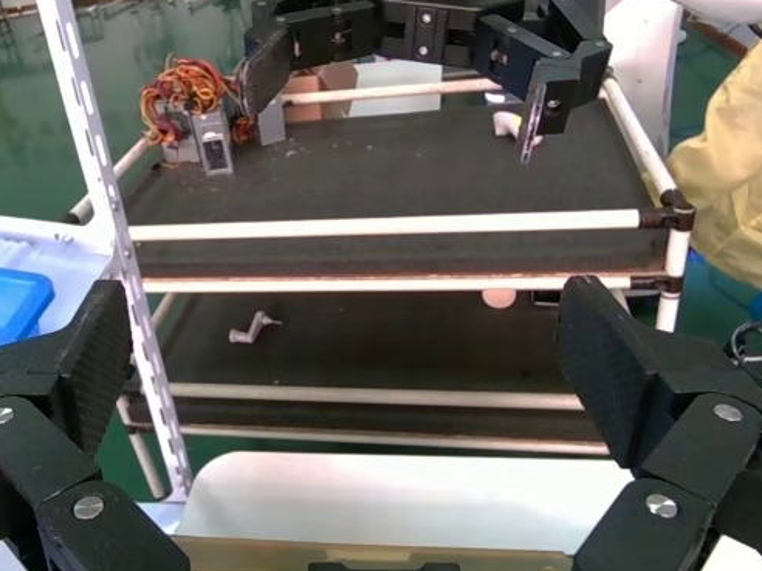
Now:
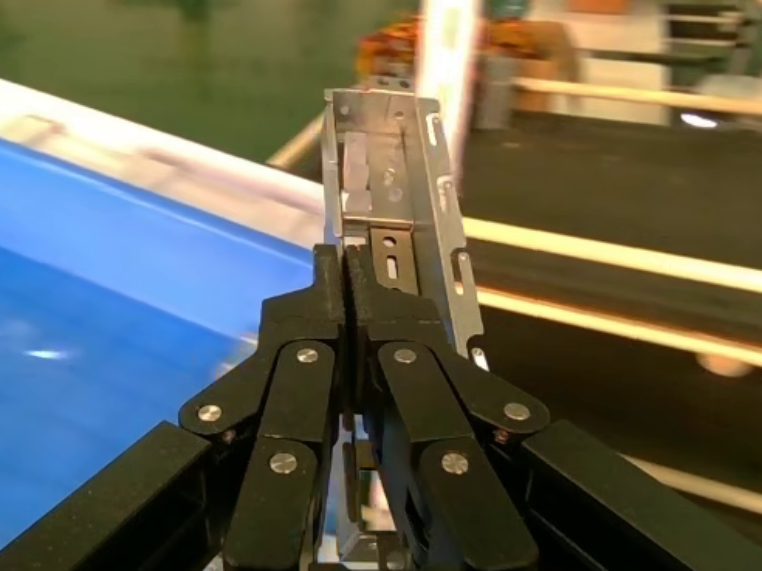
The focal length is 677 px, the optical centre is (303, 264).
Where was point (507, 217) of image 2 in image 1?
[276, 214]
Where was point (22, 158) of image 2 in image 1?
out of view
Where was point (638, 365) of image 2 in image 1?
[437, 315]
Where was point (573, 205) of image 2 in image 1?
[335, 193]
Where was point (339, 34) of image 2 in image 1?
hidden
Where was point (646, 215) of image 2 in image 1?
[390, 190]
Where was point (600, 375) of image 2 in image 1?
[406, 330]
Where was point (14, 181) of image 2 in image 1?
out of view
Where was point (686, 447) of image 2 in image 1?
[475, 372]
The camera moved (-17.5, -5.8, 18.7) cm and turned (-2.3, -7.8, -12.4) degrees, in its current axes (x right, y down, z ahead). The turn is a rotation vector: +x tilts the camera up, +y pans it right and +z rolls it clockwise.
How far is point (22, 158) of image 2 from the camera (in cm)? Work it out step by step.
In image 1: out of view, so can't triangulate
Estimated depth ≈ 40.0 cm
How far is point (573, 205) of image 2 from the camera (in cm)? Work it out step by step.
In image 1: (335, 193)
Lens distortion: small
Corrected for the turn = (335, 193) rotated by (2.3, 7.8, 12.4) degrees = (446, 183)
Disparity in x = 446 - 573 = -127 px
Pixels from centre = 446 - 303 = 143 px
Depth = (focal length × move right - pixels from centre × move ahead) / disparity = (677 × (-17.5) - 143 × 18.7) / (-127) = (-11847.5 - 2674.1) / (-127) = -14521.6 / (-127) = 114.3 cm
